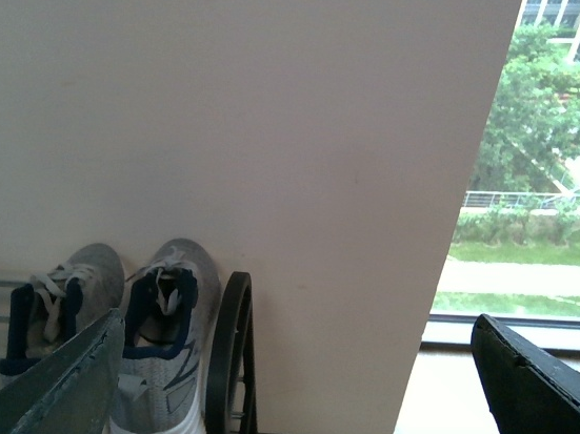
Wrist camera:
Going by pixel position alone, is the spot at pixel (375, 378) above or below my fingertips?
Below.
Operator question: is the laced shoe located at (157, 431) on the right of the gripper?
No.
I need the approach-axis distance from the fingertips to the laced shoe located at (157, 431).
Roughly 14 centimeters.
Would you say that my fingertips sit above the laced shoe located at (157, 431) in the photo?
Yes.
